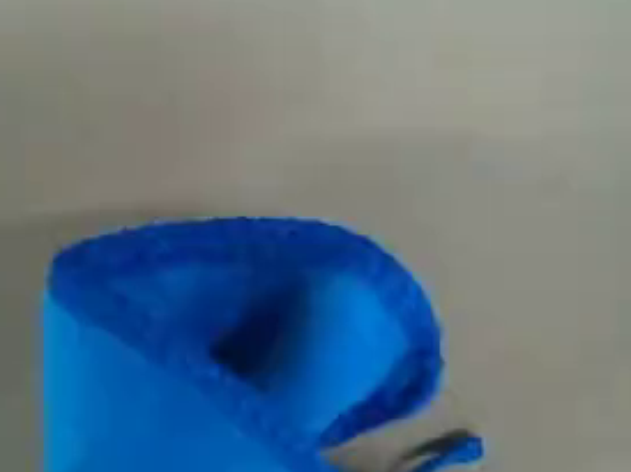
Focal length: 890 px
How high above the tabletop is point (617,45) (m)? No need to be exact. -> 0.00
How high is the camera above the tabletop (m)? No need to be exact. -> 0.20
